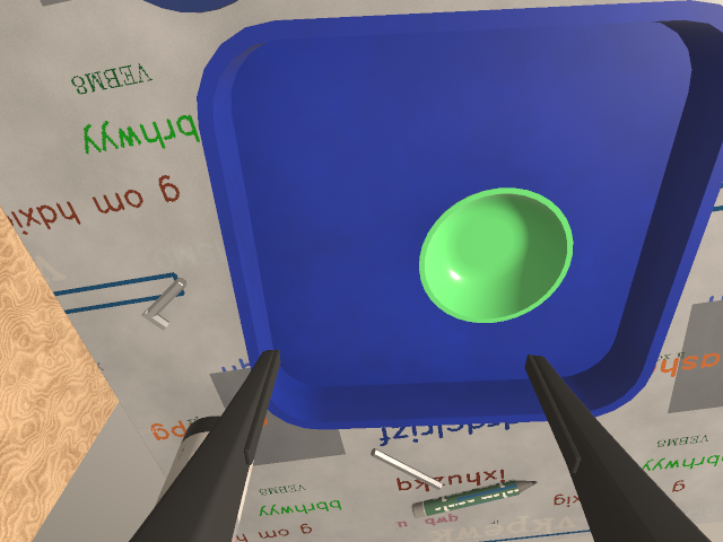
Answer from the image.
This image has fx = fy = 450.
<question>Estimate how far the bowl near (496, 255) lies from the tray near (434, 134) in the physical scene.</question>
<answer>roughly 8.1 cm</answer>
<question>What's the depth to point (573, 98)?</question>
<answer>roughly 22.5 cm</answer>
<question>Guess how far point (48, 165) is from the lens.</question>
<answer>roughly 24.2 cm</answer>
<question>camera-to-marker near (470, 497) minus camera-to-hex key near (164, 303)?</question>
<answer>roughly 9.5 cm</answer>
<question>Is the tray near (434, 134) at less than 9.3 cm from the camera? Return a boolean.</question>
<answer>false</answer>
